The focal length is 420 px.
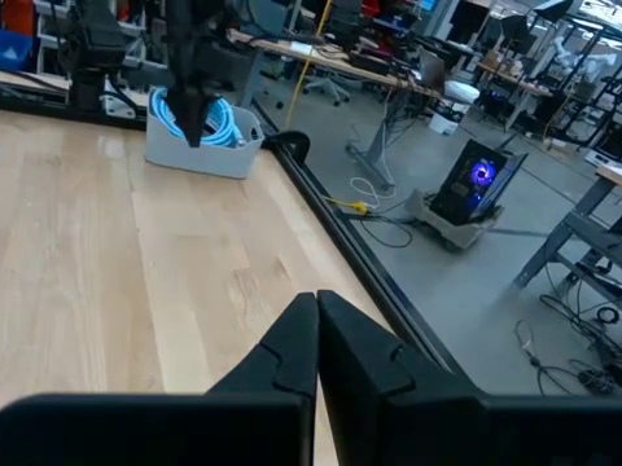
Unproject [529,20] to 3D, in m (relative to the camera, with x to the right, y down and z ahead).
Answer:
(2.380, -2.340, 4.820)

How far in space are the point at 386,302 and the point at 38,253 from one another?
0.43 meters

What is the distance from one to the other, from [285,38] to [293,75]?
2047 mm

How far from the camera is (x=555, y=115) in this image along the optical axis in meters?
5.25

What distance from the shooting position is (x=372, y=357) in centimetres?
7.0

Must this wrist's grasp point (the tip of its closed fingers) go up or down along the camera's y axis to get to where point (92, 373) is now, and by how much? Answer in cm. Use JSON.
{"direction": "down", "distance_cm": 10.5}

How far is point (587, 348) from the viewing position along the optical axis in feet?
8.42

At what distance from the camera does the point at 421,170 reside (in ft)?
12.76

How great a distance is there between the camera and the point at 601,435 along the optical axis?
0.04m

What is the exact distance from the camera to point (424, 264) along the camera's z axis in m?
2.68

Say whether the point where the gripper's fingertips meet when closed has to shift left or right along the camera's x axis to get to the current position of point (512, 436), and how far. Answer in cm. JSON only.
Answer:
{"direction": "right", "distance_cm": 1.6}

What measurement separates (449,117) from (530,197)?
1833 millimetres

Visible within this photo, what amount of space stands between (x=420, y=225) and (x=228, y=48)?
2.73 metres

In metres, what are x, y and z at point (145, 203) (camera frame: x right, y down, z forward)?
(-0.235, -0.041, 0.579)

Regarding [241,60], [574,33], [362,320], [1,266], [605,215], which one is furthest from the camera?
[574,33]

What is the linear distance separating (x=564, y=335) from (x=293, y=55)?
2.26 metres

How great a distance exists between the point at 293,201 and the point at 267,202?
5.8cm

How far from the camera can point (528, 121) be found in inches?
211.39

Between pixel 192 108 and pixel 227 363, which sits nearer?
pixel 227 363

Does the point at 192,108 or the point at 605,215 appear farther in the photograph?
the point at 605,215

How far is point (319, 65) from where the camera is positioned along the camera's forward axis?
247.4cm

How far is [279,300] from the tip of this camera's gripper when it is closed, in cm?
42.1

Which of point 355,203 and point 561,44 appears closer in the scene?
point 355,203

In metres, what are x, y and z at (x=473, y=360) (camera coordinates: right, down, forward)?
(0.773, 0.613, 2.084)

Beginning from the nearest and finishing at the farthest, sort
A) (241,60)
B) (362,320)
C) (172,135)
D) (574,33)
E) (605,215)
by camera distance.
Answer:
(362,320)
(241,60)
(172,135)
(605,215)
(574,33)

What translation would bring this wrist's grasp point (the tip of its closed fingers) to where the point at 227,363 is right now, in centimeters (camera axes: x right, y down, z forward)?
(-8.6, 11.3, 31.0)

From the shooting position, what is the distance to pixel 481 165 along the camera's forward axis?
2683mm
